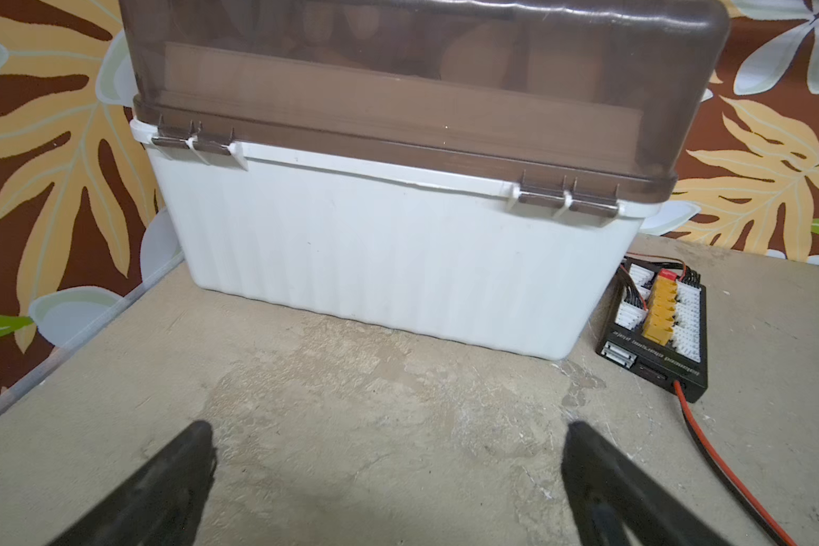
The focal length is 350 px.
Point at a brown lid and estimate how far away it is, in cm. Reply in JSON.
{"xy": [412, 77], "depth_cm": 18.3}
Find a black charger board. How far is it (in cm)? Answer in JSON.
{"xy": [657, 324], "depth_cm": 28.0}
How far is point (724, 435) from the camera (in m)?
0.234
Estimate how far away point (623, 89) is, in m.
0.168
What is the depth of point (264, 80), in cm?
19.9
